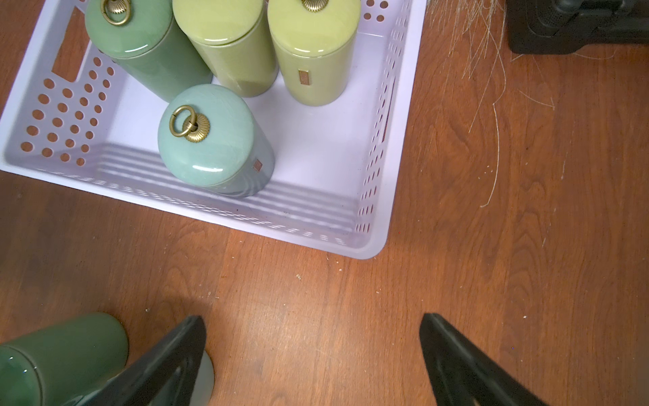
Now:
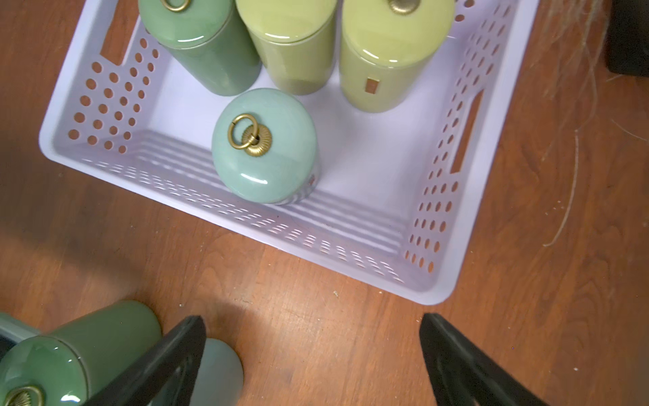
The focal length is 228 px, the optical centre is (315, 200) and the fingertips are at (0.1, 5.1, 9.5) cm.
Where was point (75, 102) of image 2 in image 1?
[27, 116]
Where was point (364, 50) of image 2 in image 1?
[293, 48]
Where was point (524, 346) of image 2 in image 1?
[477, 302]
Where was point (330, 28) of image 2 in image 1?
[265, 35]
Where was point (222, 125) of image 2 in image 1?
[165, 118]
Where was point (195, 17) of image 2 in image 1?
[137, 29]
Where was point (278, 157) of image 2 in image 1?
[217, 141]
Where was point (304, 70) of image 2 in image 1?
[246, 71]
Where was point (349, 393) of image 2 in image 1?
[319, 374]
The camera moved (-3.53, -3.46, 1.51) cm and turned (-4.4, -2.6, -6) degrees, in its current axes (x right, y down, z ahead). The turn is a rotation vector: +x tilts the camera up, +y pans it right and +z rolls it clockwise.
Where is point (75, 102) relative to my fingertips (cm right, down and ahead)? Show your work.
Same point in image 1: (27, 116)
Lens distortion: small
With the camera's turn undone = (27, 116) rotated by (4.4, 2.6, 6) degrees = (54, 72)
Parallax in y = 72 - 102 = -30 px
Pixels from centre = 72 - 200 = -128 px
Depth = (focal length * move down - pixels from centre * move ahead) / parallax = (228 * (-3.46) - (-128) * 1.51) / (-30) = (-788.88 - (-193.28)) / (-30) = -595.6 / (-30) = 19.9 cm
Right of the camera: about -21.0 cm
Down from the camera: about -8.0 cm
Offset = (right, down, depth) - fingertips = (-21.0, -8.0, 19.9) - (0.1, 5.1, 9.5) = (-21.1, -13.1, 10.4) cm
Between the fingers? no
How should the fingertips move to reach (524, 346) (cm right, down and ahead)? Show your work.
Same point in image 1: (477, 302)
Lens distortion: small
With the camera's turn undone = (477, 302) rotated by (4.4, 2.6, 6) degrees = (476, 301)
Parallax in x = 476 - 524 = -48 px
Pixels from centre = 476 - 315 = 161 px
Depth = (focal length * move right - pixels from centre * move ahead) / parallax = (228 * (-3.53) - 161 * 1.51) / (-48) = (-804.84 - 243.11) / (-48) = -1047.95 / (-48) = 21.8 cm
Right of the camera: about 20.1 cm
Down from the camera: about 13.1 cm
Offset = (right, down, depth) - fingertips = (20.1, 13.1, 21.8) - (0.1, 5.1, 9.5) = (20.0, 8.0, 12.3) cm
Between the fingers? no
